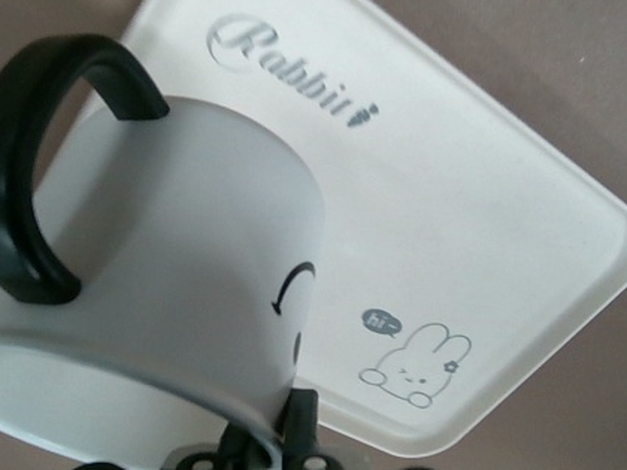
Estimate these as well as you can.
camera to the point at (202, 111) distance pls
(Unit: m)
0.150m
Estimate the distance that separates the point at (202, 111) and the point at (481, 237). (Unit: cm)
21.9cm
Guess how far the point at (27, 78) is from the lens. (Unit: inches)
4.0in
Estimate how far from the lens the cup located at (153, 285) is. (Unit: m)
0.120m
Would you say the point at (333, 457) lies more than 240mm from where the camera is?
no
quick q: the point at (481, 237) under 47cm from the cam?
yes
